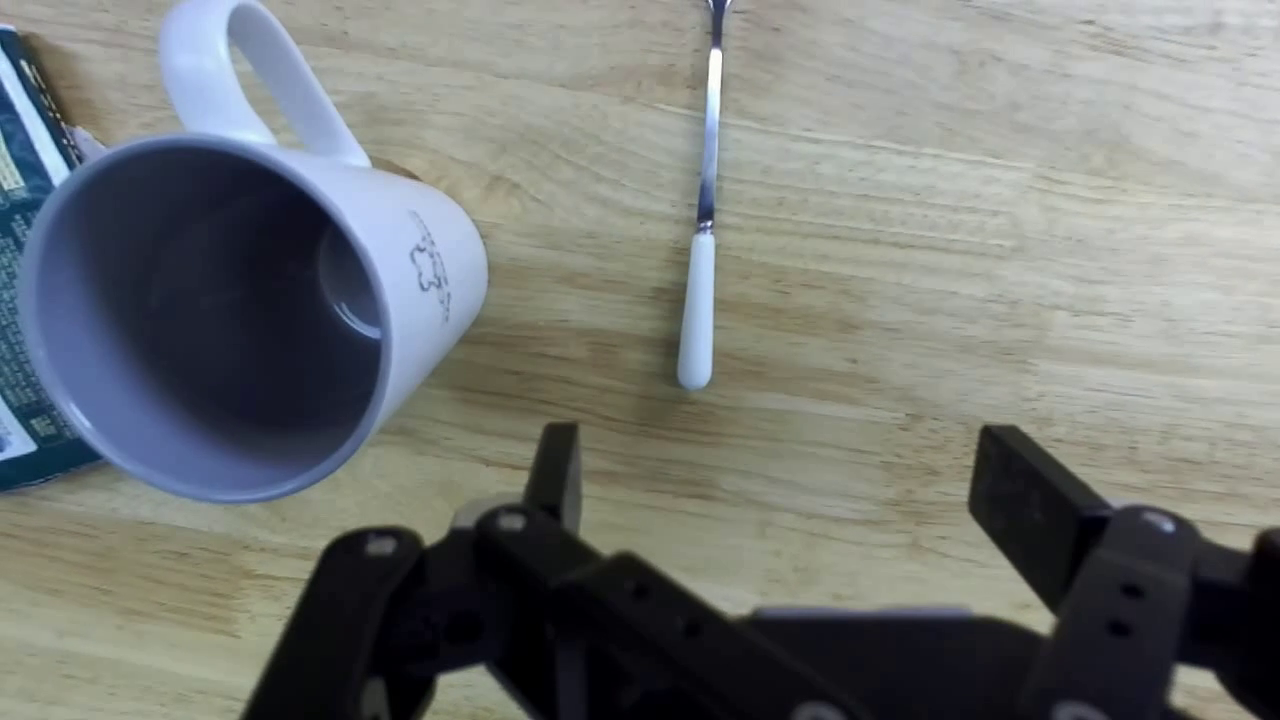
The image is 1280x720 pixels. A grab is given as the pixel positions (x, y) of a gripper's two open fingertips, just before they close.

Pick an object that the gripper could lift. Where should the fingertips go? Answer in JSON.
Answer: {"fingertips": [[658, 285], [741, 294]]}

